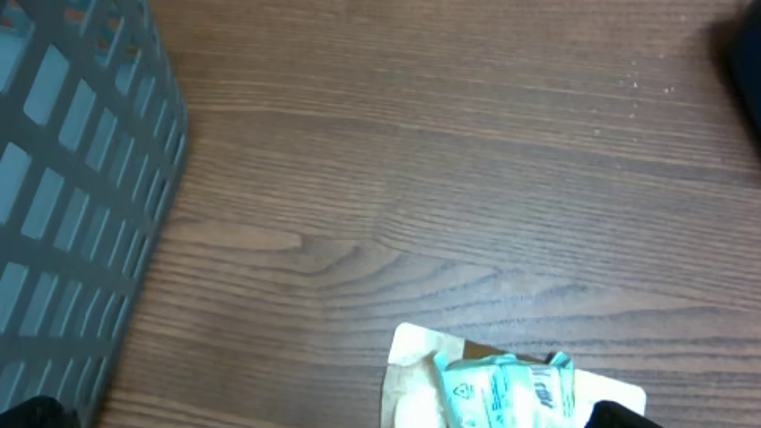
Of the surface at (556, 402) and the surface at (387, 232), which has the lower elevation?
The surface at (387, 232)
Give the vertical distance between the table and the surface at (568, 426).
Roughly 34 mm
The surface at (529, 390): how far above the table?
Roughly 35 mm
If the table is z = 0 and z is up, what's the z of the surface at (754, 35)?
Roughly 38 mm
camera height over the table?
Roughly 339 mm
